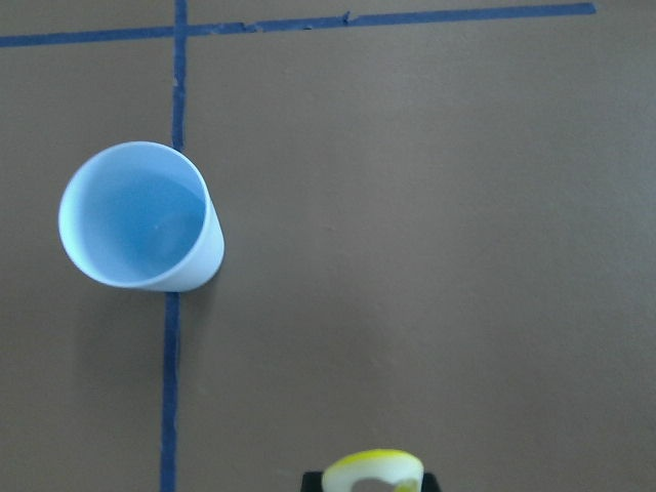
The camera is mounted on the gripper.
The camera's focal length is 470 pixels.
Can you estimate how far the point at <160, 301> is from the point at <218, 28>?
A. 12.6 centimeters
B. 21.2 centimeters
B. 21.2 centimeters
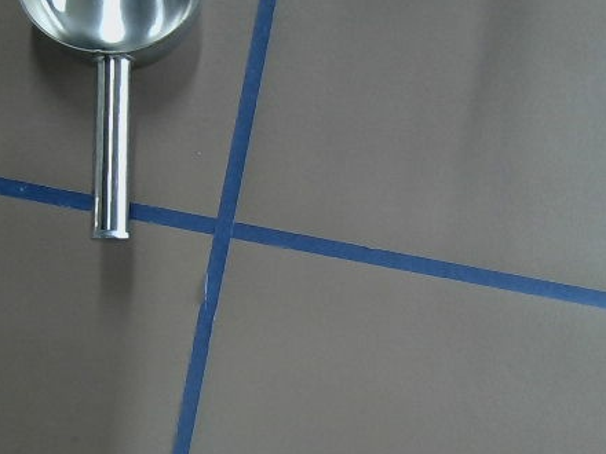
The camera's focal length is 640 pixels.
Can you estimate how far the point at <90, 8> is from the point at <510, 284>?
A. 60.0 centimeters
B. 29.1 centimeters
B. 29.1 centimeters
